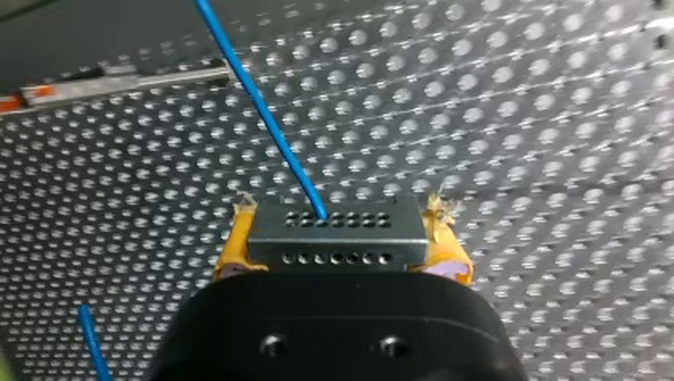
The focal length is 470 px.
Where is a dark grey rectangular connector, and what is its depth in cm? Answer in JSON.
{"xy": [371, 235], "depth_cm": 11.3}
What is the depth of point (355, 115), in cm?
31.5
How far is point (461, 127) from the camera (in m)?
0.296
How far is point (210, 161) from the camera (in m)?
0.362
